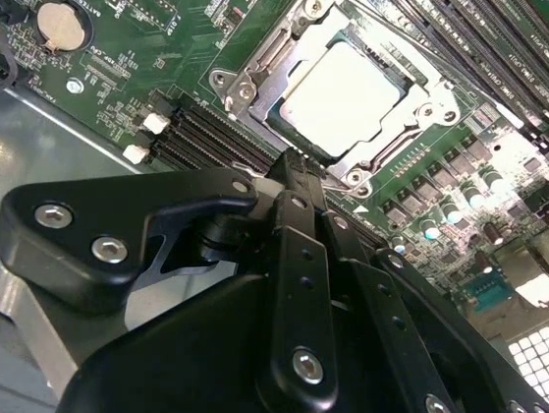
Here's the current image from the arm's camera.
1. Taking 10cm as the threshold, is the motherboard at (202,12) beyond it from the camera? Reply YES or NO.
YES
2. is the spot at (67,1) nearer to camera compared to the cpu cover at (388,153)
Reply YES or NO.
YES
3. Please report the distance between the lens and the spot at (345,123). Use cm. Roughly is fine. Reply in plain English.
Roughly 18cm from the viewpoint.
4. What distance is the spot at (75,334) from the camera at (cm)? Roughly is fine. Reply in plain English.
Its depth is about 6cm.
5. What depth would a depth sensor at the camera report for the spot at (358,147) (cm)? Roughly is fine. Reply in plain English.
19cm.
